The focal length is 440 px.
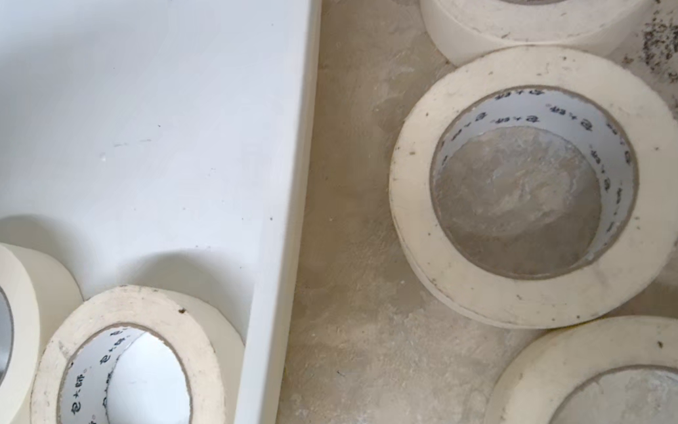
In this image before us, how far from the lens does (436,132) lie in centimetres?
21.1

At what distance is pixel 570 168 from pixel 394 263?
3.76 inches

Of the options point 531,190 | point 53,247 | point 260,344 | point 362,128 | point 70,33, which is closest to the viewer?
point 260,344

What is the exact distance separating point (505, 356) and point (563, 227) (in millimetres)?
65

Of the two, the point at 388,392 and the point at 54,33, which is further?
the point at 54,33

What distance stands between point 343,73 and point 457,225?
107 millimetres

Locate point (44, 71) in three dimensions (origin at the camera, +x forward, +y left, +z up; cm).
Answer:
(31.8, 21.8, 9.6)

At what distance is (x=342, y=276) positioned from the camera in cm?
24.0

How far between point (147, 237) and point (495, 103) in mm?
207

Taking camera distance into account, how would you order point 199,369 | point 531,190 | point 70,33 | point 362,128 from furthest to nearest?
point 70,33 > point 362,128 > point 531,190 > point 199,369

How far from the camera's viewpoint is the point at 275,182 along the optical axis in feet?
0.524

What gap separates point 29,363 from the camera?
0.221 metres

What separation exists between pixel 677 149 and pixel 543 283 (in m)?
0.070

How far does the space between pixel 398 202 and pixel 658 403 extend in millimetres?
140

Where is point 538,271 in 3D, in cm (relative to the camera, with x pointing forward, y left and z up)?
(22.2, -9.6, -2.8)

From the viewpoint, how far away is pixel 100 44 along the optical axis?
31.2 cm

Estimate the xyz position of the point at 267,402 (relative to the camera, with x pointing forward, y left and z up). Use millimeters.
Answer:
(148, 25, -62)

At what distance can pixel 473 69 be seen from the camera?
21.5 centimetres

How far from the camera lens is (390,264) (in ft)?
0.777

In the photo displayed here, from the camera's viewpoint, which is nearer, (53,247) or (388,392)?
(388,392)

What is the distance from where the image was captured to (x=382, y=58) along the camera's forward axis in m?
0.266

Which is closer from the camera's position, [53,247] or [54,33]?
[53,247]

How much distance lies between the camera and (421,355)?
223 mm
